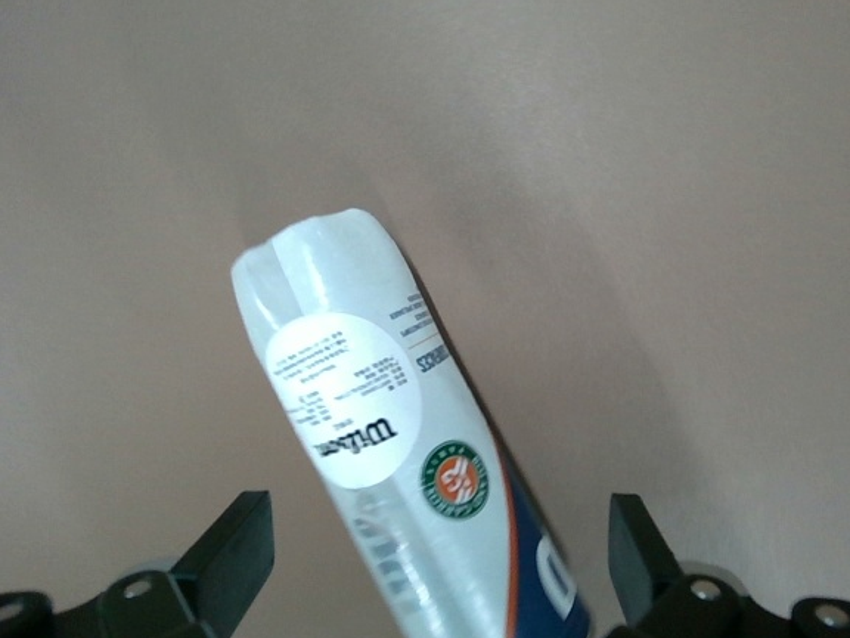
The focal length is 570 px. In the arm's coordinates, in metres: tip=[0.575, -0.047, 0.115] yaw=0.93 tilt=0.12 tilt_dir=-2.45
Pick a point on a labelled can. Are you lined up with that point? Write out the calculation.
Labelled can: at (474, 581)
Where the gripper would land: (469, 459)
Offset right in the picture ≈ 0.002 m
Offset up in the picture ≈ -0.045 m
Picture right, in the arm's axes = (cos(yaw), sin(yaw)) = (cos(0.93), sin(0.93)) = (0.598, 0.802)
Picture up, in the arm's axes = (-sin(yaw), cos(yaw)) = (-0.802, 0.598)
Move = offset right × picture right + offset up × picture up = 0.002 × (0.598, 0.802) + (-0.045) × (-0.802, 0.598) = (0.037, -0.025) m
Target = tip + move = (0.575, -0.047) + (0.037, -0.025) = (0.612, -0.072) m
Distance to move = √(0.037² + (-0.025)²) = 0.045 m
Lined up (within 0.02 m)? 0.045 ≥ 0.02, so no
